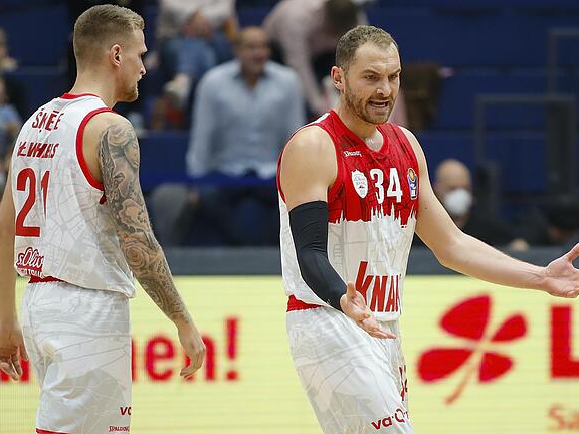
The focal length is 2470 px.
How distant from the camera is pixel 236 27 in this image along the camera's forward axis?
21247mm

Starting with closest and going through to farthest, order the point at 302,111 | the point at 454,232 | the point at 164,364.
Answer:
the point at 454,232
the point at 164,364
the point at 302,111

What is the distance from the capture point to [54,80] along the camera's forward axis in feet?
68.0

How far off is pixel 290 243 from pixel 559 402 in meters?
4.82

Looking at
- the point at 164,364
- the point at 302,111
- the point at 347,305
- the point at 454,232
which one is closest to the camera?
the point at 347,305

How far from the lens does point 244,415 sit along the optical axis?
13709mm

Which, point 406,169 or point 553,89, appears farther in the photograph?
point 553,89

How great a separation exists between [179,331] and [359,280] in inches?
32.4

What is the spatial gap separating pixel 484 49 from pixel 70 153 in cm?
1506

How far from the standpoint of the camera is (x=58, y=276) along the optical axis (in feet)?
29.6

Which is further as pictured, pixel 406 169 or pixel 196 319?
pixel 196 319

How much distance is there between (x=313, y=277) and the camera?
8782 mm

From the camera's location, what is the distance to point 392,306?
957cm

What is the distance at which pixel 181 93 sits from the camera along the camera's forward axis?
19947 millimetres

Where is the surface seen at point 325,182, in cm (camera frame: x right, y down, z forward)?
(13, -13, 921)

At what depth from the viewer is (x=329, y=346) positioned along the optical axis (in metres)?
9.29

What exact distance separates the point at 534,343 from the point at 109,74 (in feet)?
17.9

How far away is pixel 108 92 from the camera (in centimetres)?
924

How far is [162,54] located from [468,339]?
693 centimetres

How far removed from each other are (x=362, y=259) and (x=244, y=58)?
30.7ft

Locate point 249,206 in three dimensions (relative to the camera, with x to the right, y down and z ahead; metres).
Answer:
(-0.28, -0.07, 17.51)

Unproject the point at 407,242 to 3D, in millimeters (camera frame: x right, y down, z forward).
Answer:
(467, 101, 9746)
